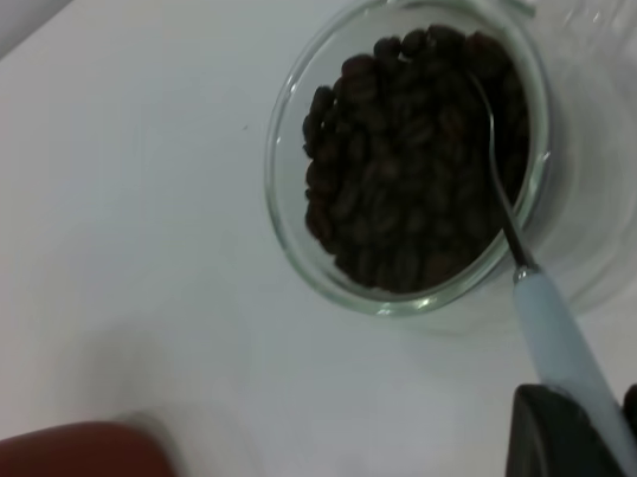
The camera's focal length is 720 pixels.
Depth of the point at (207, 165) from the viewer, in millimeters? About 352 millimeters.
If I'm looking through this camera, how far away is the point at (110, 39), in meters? About 0.416 meters.
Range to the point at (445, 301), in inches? About 7.0 inches.
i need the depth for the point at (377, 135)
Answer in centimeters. About 20.6 centimeters.
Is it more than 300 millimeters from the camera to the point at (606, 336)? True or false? False.
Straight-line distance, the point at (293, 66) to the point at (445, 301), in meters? About 0.175 meters.
